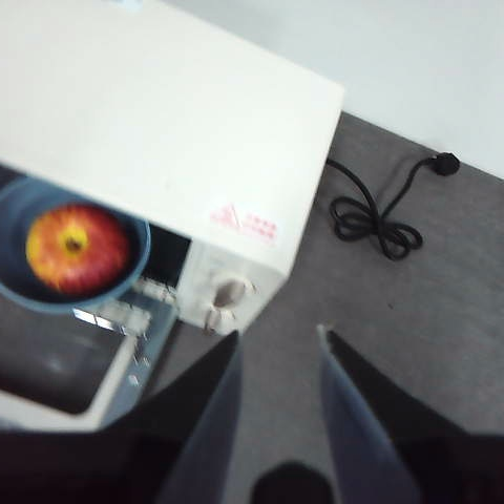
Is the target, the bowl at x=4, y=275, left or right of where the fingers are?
Left.
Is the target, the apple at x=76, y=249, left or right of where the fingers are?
Left.
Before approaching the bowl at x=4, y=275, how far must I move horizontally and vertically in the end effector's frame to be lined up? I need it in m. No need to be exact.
Left by 0.21 m / down by 0.07 m.
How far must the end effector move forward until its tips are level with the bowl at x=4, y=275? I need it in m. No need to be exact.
0.20 m.
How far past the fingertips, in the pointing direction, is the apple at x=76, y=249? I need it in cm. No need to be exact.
22 cm.
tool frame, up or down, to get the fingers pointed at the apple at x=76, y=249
Down.
